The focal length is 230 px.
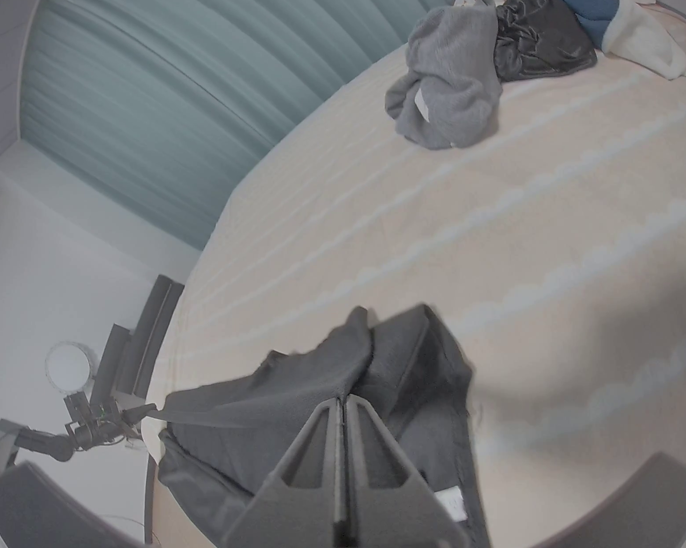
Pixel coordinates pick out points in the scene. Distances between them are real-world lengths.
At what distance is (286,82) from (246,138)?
45.8cm

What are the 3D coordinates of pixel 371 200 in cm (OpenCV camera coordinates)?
(3.5, -9.0, 27.4)

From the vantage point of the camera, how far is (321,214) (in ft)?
1.123

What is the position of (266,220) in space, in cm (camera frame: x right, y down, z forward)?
(-18.0, -12.8, 51.8)

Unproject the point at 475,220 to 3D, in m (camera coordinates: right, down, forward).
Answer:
(0.108, -0.044, 0.170)

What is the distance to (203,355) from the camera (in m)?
0.407

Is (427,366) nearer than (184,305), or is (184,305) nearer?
(427,366)

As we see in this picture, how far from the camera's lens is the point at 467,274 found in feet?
0.511

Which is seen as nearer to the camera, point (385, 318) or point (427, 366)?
point (427, 366)

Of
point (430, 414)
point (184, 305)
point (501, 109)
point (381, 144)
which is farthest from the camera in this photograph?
point (184, 305)

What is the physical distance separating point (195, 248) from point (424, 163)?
9.357 ft

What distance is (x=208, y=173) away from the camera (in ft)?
5.062

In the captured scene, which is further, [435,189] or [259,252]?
[259,252]

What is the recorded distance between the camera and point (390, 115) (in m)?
0.336

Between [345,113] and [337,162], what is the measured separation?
0.993 feet

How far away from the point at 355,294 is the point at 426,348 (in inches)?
3.70

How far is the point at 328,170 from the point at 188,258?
256.6 cm

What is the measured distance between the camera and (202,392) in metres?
0.319

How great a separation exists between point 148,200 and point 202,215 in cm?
60.6

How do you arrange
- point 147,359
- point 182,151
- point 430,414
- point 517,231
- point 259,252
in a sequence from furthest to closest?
point 147,359 > point 182,151 > point 259,252 > point 517,231 > point 430,414

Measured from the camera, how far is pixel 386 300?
19.1 centimetres

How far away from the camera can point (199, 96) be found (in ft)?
3.453

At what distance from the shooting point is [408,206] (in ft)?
0.745
